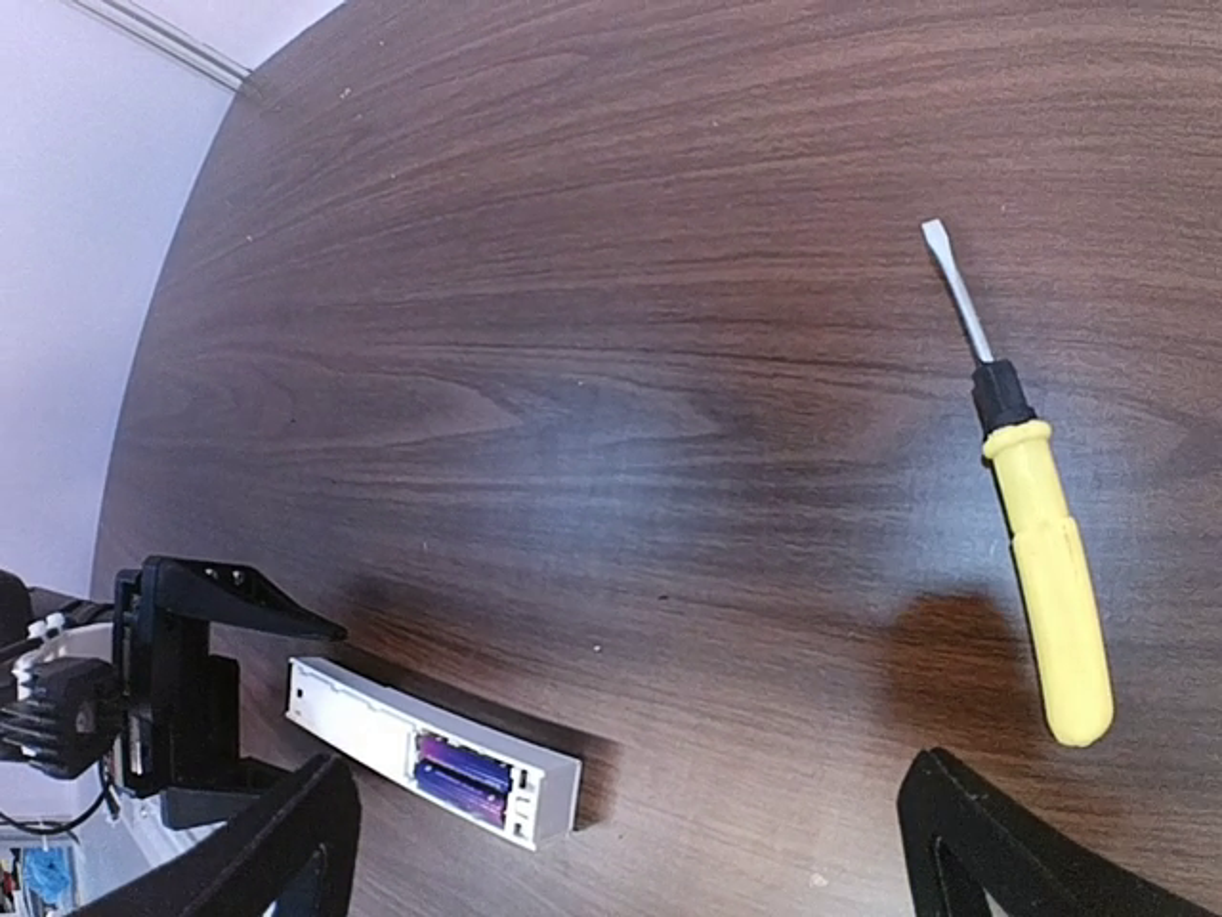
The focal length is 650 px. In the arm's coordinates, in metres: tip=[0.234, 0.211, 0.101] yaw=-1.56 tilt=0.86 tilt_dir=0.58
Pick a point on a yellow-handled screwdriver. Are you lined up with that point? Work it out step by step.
Yellow-handled screwdriver: at (1045, 539)
Going straight down, the gripper lands at: (804, 722)
Offset right in the picture ≈ 0.069 m
Offset up in the picture ≈ 0.042 m
Picture right, in the arm's axes = (cos(yaw), sin(yaw)) = (cos(-1.56), sin(-1.56)) = (0.011, -1.000)
Picture up, in the arm's axes = (-sin(yaw), cos(yaw)) = (1.000, 0.011)
Move = offset right × picture right + offset up × picture up = 0.069 × (0.011, -1.000) + 0.042 × (1.000, 0.011) = (0.043, -0.069) m
Target = tip + move = (0.234, 0.211) + (0.043, -0.069) = (0.277, 0.142) m
Distance to move = √(0.043² + (-0.069)²) = 0.081 m
Lined up (within 0.02 m)? 0.081 ≥ 0.02, so no
